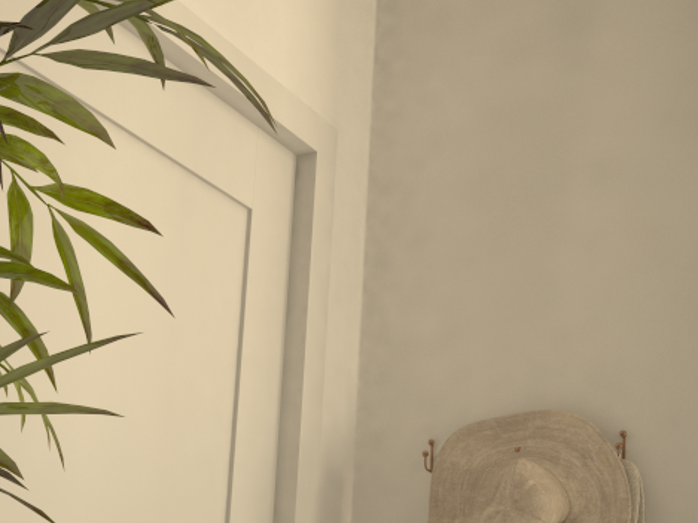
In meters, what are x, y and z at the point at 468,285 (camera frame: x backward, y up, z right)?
(-2.17, -0.04, 0.19)

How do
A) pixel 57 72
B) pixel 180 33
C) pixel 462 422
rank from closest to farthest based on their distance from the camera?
1. pixel 180 33
2. pixel 57 72
3. pixel 462 422

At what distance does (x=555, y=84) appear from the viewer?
2213 millimetres

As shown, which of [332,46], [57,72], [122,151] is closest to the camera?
[57,72]

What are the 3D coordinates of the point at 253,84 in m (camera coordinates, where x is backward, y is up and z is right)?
(-2.00, 0.26, -0.14)

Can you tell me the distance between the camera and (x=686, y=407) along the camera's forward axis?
6.38 feet

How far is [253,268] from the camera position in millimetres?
2016

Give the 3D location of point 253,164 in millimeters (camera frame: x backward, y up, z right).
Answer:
(-2051, 149, -148)

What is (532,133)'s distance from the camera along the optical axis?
86.8 inches

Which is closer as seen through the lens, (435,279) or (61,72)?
(61,72)

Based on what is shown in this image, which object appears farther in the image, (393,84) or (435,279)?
(393,84)

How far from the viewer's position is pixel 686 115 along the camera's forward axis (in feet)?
6.85

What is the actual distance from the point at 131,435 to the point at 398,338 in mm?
622

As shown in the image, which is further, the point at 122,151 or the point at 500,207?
the point at 500,207

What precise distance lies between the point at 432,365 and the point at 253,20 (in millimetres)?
616

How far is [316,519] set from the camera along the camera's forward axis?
202 cm

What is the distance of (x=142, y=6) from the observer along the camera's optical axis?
77 centimetres

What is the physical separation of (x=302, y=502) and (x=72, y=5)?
135 centimetres

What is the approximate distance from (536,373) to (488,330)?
0.11 metres

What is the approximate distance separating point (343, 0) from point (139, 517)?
3.39 feet

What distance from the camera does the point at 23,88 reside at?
2.52 ft

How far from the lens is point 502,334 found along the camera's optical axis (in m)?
2.12

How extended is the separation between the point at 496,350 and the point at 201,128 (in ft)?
1.92
